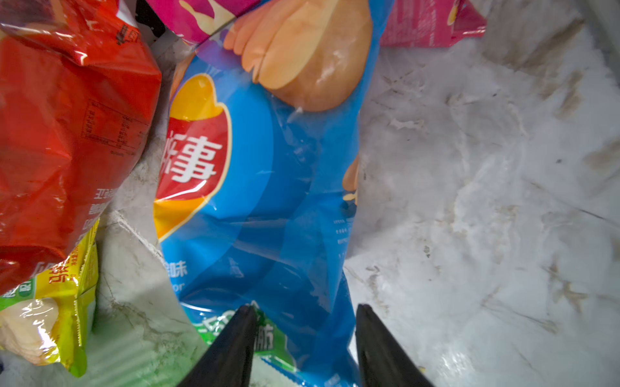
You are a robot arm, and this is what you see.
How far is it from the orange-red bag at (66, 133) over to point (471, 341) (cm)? 29 cm.
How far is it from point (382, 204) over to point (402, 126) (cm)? 5 cm.
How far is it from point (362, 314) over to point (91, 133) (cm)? 20 cm.
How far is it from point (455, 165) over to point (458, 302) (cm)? 9 cm.
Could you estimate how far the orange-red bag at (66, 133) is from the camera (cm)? 14 cm.
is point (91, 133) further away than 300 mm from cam No.
